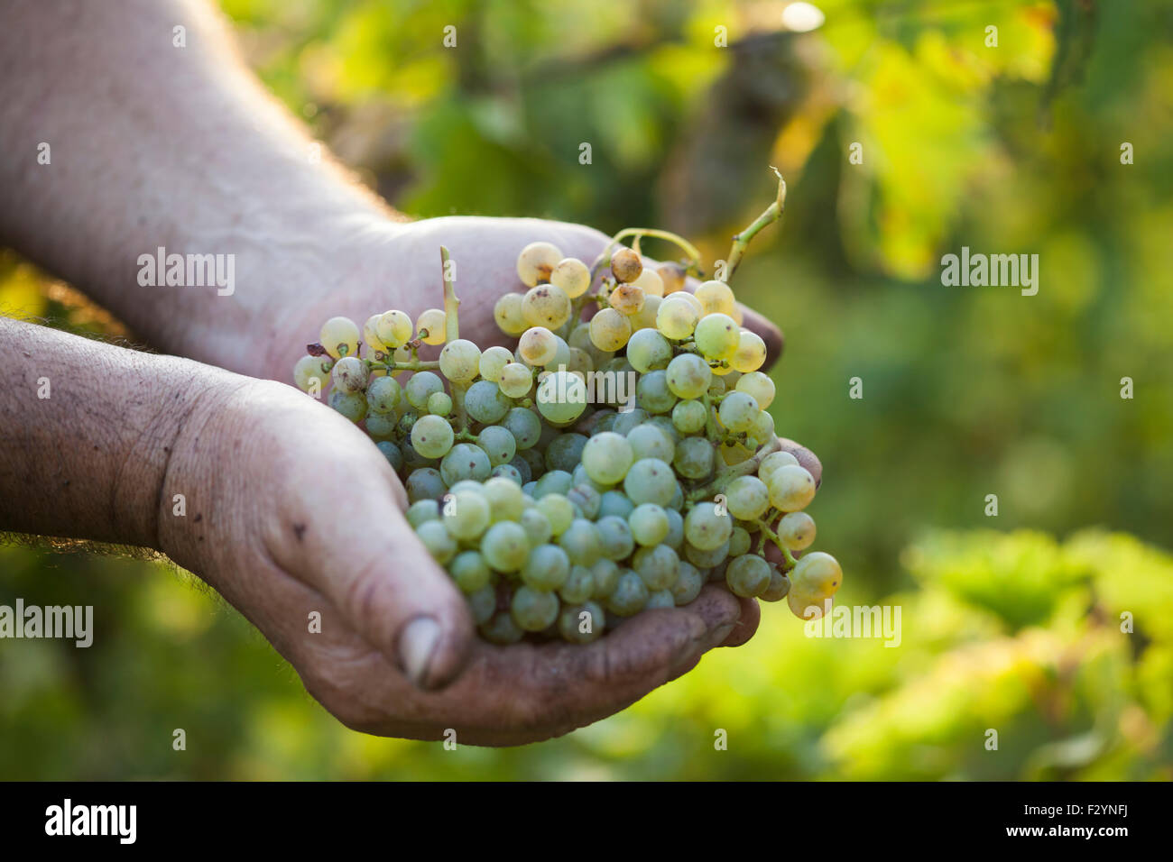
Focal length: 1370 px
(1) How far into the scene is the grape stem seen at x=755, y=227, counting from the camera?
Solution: 0.422 meters.
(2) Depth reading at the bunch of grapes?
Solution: 0.389 meters.
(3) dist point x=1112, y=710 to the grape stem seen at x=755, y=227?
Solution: 0.233 meters.
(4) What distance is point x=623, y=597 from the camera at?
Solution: 0.377 meters.
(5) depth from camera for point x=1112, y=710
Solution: 0.503 meters.
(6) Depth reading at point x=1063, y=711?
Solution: 0.541 meters.
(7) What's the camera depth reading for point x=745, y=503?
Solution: 0.392 meters.
